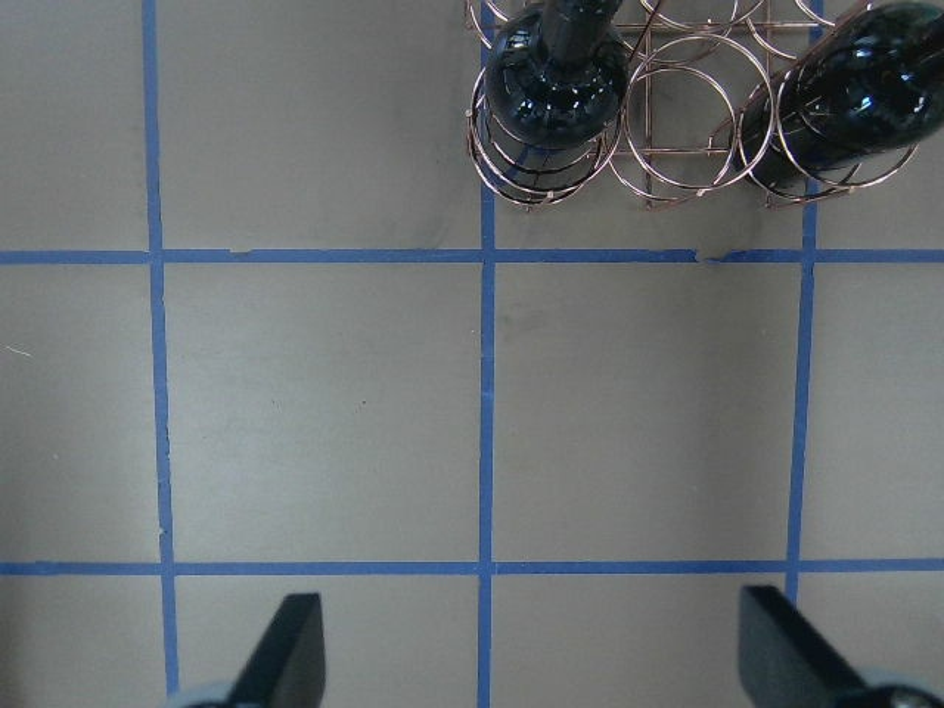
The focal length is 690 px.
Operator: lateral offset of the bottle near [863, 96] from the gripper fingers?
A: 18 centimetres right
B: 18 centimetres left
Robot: A
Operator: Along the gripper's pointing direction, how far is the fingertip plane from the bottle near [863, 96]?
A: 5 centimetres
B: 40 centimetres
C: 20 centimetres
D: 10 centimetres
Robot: C
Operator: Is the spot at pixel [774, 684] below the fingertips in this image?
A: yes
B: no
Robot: A
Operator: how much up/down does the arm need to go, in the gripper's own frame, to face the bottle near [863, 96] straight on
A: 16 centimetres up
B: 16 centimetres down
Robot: A
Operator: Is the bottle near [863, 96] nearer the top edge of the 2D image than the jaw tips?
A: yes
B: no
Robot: A
